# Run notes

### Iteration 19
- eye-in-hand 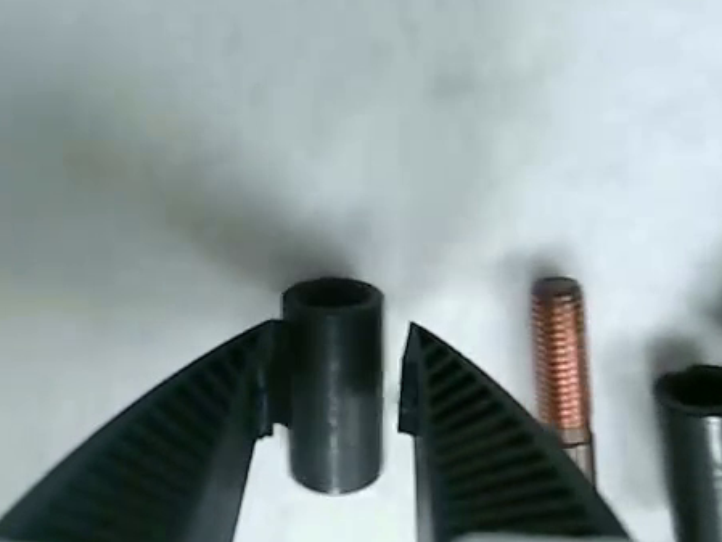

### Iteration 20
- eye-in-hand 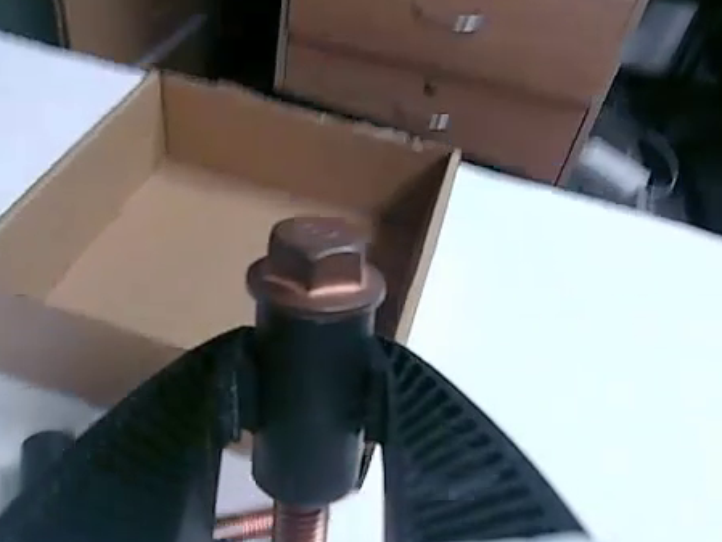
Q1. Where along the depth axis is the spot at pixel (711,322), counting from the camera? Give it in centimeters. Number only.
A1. 36

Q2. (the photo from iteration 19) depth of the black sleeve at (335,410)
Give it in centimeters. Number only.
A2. 13

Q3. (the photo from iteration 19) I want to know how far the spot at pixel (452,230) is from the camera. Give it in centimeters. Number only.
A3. 14

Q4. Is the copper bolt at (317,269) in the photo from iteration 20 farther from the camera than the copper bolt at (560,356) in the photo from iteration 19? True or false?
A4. False

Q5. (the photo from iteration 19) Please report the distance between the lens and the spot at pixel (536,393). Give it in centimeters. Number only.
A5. 15

